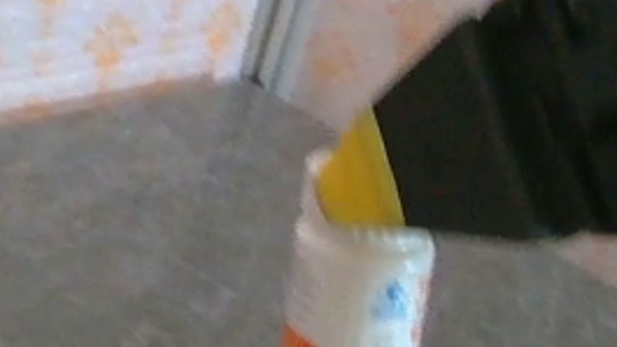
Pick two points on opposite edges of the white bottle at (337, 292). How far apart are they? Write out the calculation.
Physical size ≈ 4.3 cm
Endpoints: (288, 285), (426, 306)
Size in the image = √((426 − 288)² + (306 − 285)²) = 140 px
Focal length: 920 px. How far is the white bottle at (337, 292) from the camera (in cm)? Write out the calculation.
Depth = focal length × physical size ÷ size in the image = 920 × 4.3 ÷ 140 = 28.3 cm
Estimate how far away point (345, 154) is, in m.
0.259
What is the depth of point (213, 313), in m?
0.489
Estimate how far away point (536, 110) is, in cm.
22.5
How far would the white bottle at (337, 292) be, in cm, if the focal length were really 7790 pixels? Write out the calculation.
Depth = focal length × physical size ÷ size in the image = 7790 × 4.3 ÷ 140 = 239.3 cm
